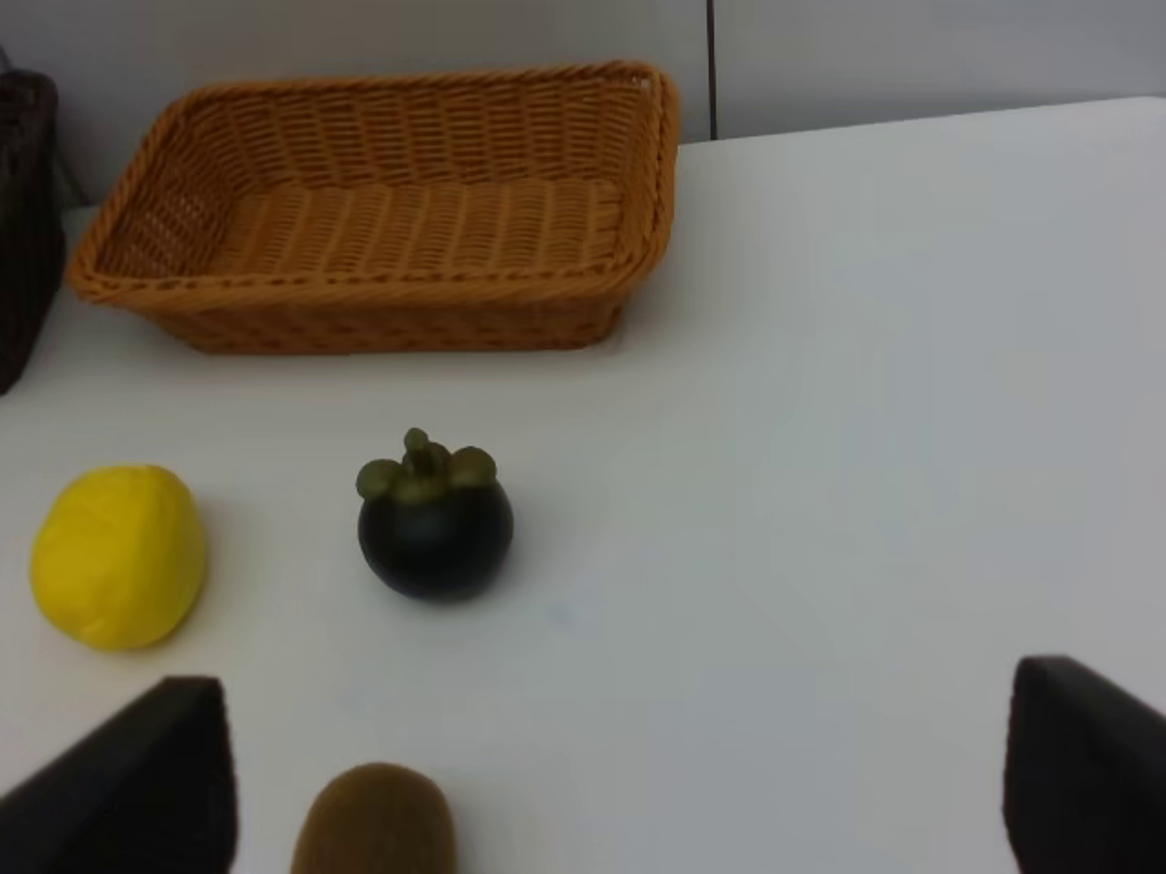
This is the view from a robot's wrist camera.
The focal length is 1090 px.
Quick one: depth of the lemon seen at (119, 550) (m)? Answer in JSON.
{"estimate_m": 0.423}
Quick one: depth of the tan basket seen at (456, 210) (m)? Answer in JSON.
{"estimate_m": 0.650}
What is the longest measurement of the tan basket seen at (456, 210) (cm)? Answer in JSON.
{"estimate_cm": 29.2}
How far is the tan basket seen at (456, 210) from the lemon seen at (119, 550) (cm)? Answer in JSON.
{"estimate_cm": 30.7}
